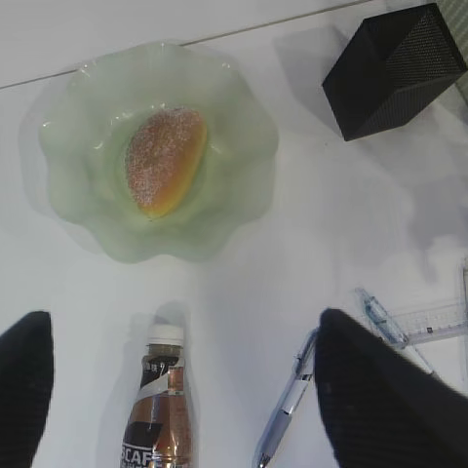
Are the fingers to the right of the pen at (304,361)? -> nope
Is the bread at (166,150) right or left of the gripper's fingertips from this viewpoint? -> left
OK, so which way does the plate at (120,88) need to be slid to line up with the gripper, left or right in this view? -> right
Locate the bottle at (157,438) first; is the pen at (304,361) on its left or right side in the image? -> right
From what you can see on screen, is the pen at (304,361) up or down from the bread at (166,150)? -> down
Vertically in the image, from the plate at (120,88) to the pen at (304,361): up or down? -> down
Given the pen at (304,361), is the bottle at (157,438) down or up from it in the picture? -> down
